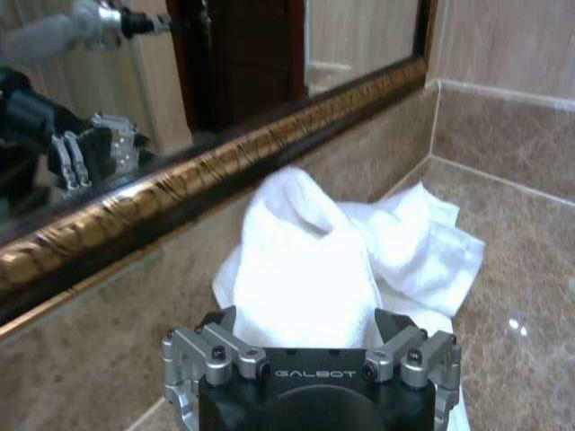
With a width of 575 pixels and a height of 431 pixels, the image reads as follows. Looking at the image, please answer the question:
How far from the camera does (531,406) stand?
0.27 m

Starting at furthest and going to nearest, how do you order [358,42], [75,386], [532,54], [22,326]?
1. [358,42]
2. [532,54]
3. [75,386]
4. [22,326]

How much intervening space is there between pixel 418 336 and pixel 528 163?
536mm

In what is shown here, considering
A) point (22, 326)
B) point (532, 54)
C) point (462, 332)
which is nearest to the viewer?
point (22, 326)

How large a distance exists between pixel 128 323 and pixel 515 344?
1.249 feet

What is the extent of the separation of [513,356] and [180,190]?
35.2 centimetres

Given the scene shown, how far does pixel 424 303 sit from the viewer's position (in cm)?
33.4

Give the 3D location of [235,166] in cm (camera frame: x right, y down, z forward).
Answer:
(-4.9, -3.4, 26.0)

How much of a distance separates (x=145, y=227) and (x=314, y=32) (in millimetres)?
638

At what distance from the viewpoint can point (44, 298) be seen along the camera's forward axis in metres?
0.18

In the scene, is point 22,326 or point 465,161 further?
point 465,161

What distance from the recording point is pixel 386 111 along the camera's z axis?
17.40 inches

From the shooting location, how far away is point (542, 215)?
0.48 metres

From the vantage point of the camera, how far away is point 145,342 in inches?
9.22

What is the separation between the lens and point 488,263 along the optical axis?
400 mm

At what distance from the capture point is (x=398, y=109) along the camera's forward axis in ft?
1.55

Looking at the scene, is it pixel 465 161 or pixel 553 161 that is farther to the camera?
pixel 465 161

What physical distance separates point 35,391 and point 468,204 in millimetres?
577

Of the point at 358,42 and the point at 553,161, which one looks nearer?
the point at 553,161

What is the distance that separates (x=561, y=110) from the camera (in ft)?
1.55

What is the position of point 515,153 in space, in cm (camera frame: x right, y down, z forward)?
(41.1, -8.9, 52.9)

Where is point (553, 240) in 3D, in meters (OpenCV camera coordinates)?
(0.394, 0.025, 0.433)

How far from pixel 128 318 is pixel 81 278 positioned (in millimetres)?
43
